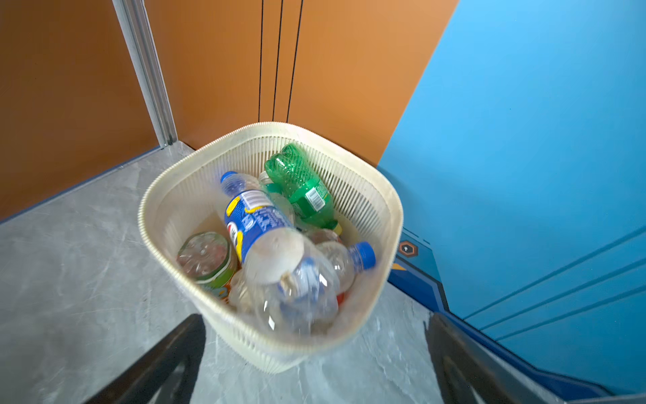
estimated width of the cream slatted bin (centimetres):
25.5
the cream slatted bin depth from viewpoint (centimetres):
27.3
